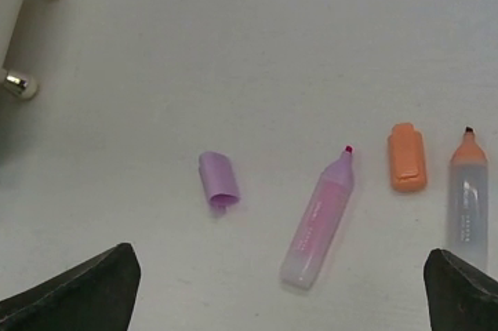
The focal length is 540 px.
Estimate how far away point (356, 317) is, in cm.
34.0
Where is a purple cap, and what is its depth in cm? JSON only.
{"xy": [218, 179], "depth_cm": 38.7}
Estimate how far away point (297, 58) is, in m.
0.435
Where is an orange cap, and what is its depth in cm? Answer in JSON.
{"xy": [407, 157], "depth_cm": 35.5}
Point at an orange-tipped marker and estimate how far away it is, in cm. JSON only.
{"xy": [468, 203], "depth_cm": 33.5}
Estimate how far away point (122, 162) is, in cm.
44.3
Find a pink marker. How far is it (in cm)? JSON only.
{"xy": [320, 225], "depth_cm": 36.0}
